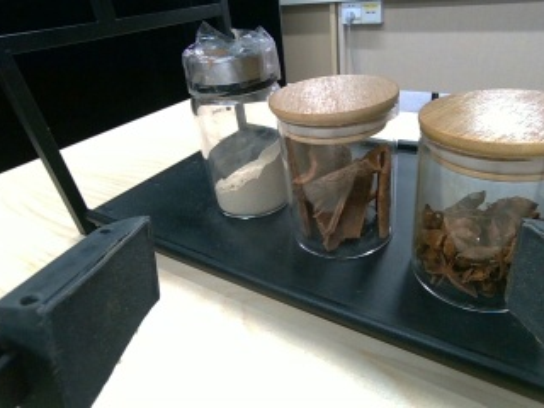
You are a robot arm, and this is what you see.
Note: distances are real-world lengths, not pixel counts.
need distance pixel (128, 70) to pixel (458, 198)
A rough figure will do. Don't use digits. One hundred sixteen centimetres
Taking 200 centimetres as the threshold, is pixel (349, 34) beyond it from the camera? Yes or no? No
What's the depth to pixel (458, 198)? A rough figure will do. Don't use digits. Fifteen centimetres
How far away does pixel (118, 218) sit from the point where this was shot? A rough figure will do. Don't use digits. Twenty-eight centimetres
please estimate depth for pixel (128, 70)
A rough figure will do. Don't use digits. One hundred twelve centimetres
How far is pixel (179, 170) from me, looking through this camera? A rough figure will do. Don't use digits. Thirty-four centimetres
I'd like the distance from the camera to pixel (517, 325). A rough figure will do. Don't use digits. Sixteen centimetres
